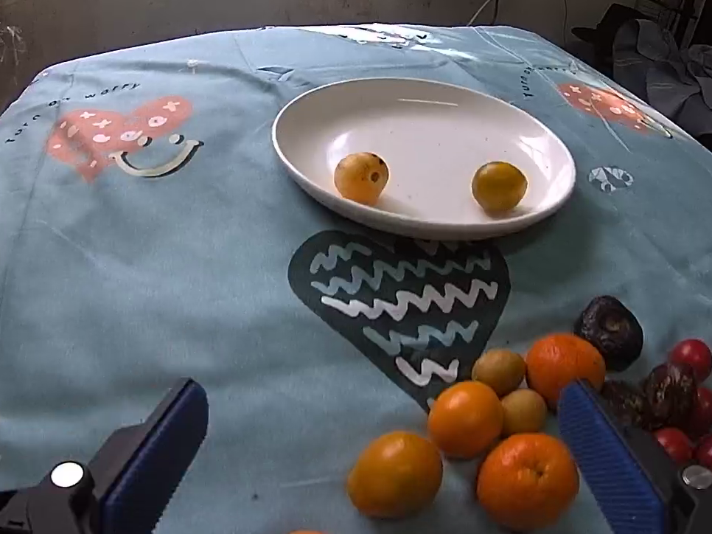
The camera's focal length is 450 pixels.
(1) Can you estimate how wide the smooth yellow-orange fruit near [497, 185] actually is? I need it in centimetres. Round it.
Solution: roughly 4 centimetres
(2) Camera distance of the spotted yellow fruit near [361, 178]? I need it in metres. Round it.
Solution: roughly 0.31 metres
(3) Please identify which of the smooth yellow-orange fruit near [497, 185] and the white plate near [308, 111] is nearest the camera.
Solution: the smooth yellow-orange fruit
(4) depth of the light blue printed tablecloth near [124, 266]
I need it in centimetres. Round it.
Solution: roughly 26 centimetres
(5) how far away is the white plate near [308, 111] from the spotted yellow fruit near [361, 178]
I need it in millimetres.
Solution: roughly 131 millimetres
